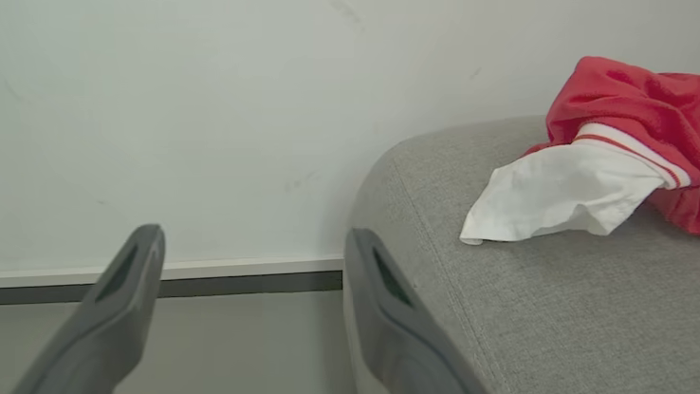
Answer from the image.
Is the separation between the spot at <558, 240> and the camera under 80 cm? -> Yes
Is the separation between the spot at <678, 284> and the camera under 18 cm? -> No
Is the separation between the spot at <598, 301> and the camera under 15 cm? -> No
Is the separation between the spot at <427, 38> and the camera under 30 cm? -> No
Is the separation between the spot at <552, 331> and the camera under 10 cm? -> No
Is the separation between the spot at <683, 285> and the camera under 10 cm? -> No
